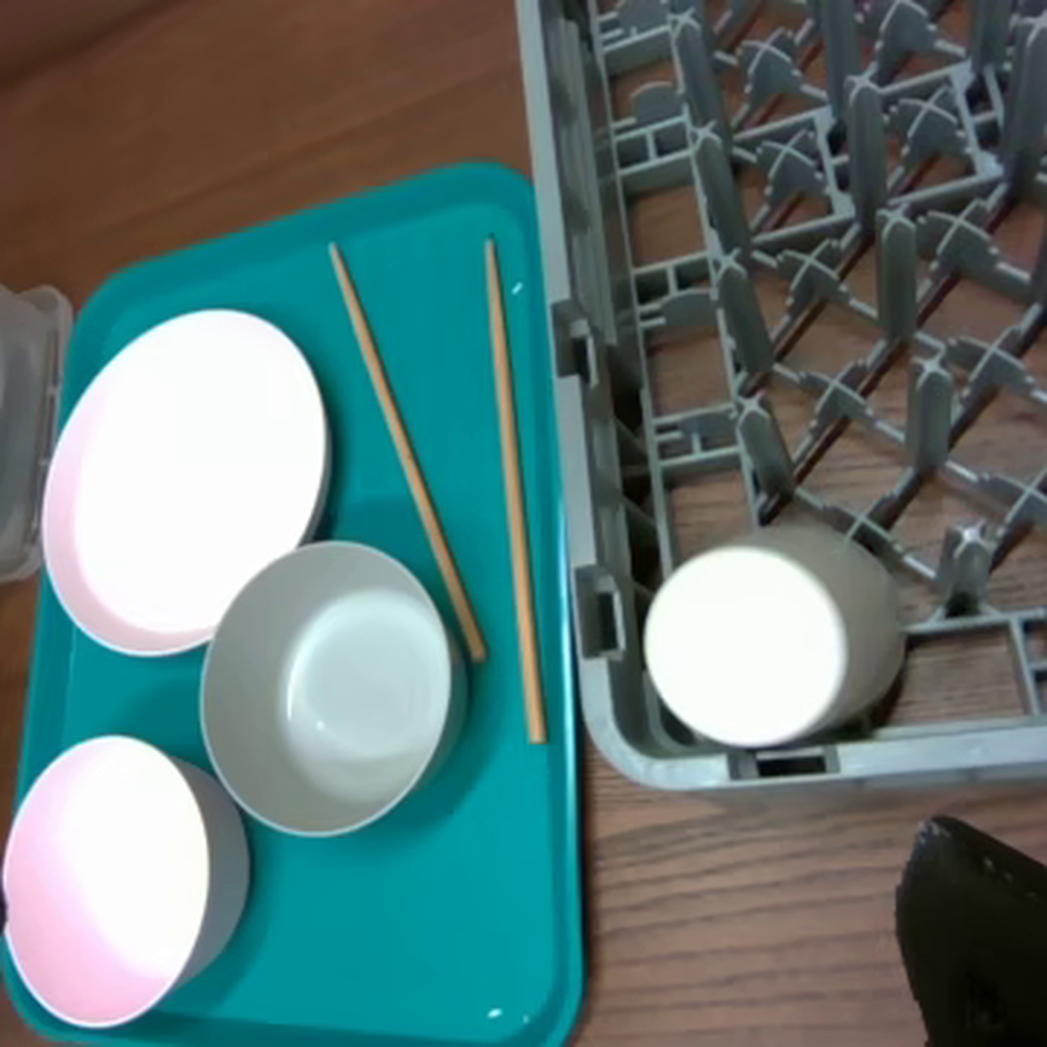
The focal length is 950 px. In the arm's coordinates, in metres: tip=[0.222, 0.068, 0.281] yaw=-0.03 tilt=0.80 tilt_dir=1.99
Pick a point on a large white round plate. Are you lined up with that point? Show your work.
Large white round plate: at (184, 481)
Where the gripper would land if it went straight down: (765, 810)
Error right in the image ≈ -0.285 m
Error up in the image ≈ 0.165 m
Image right, in the arm's axes = (cos(yaw), sin(yaw)) = (cos(-0.03), sin(-0.03)) = (1.000, -0.030)
Image up, in the arm's axes = (-sin(yaw), cos(yaw)) = (0.030, 1.000)
Move = error right × image right + error up × image up = -0.285 × (1.000, -0.030) + 0.165 × (0.030, 1.000) = (-0.280, 0.174) m
Goal = tip + move = (0.222, 0.068) + (-0.280, 0.174) = (-0.058, 0.242) m
Length of the move = √((-0.280)² + 0.174²) = 0.330 m
Lined up (within 0.02 m)? 0.330 ≥ 0.02, so no
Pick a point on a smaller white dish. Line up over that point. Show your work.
Smaller white dish: at (333, 679)
Where the gripper would land if it went straight down: (765, 810)
Error right in the image ≈ -0.187 m
Error up in the image ≈ 0.055 m
Image right, in the arm's axes = (cos(yaw), sin(yaw)) = (cos(-0.03), sin(-0.03)) = (1.000, -0.030)
Image up, in the arm's axes = (-sin(yaw), cos(yaw)) = (0.030, 1.000)
Move = error right × image right + error up × image up = -0.187 × (1.000, -0.030) + 0.055 × (0.030, 1.000) = (-0.185, 0.061) m
Goal = tip + move = (0.222, 0.068) + (-0.185, 0.061) = (0.037, 0.129) m
Length of the move = √((-0.185)² + 0.061²) = 0.195 m
Lined up before moving (within 0.02 m)? 0.195 ≥ 0.02, so no
